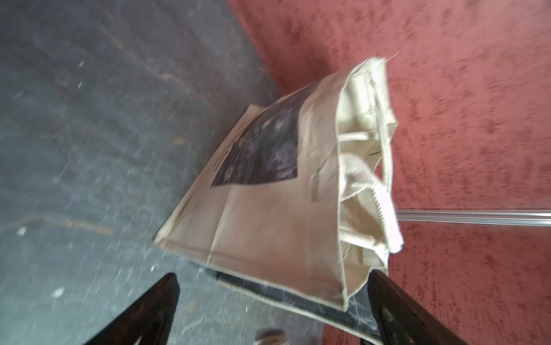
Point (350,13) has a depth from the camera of 423 mm.
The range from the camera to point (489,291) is 561 mm.
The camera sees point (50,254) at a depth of 234 mm.
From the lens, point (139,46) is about 329 mm away.
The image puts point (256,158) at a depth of 267 mm.
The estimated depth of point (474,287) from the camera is 581 mm.
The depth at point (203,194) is 314 mm.
